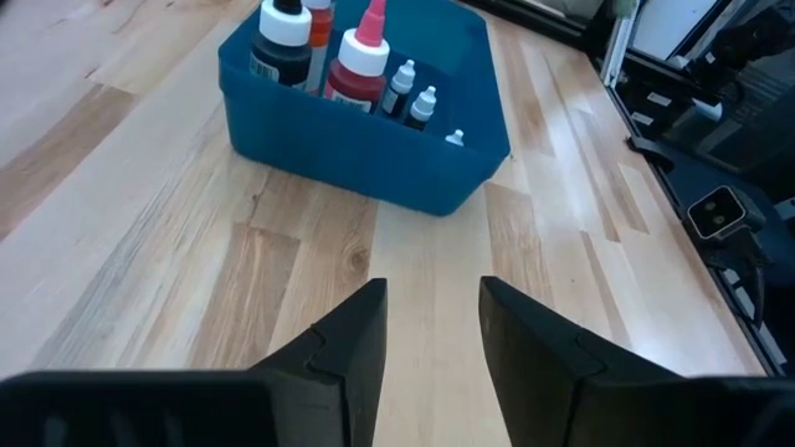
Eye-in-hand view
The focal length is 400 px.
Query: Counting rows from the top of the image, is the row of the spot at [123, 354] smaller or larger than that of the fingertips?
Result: The row number is larger for the spot at [123, 354].
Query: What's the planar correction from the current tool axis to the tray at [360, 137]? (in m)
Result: Go 0.035 meters left and 0.023 meters up.
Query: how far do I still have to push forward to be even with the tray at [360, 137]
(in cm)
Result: It's 15.7 centimeters.
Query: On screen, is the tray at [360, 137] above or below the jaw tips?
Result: The tray at [360, 137] appears above the jaw tips in the photo.
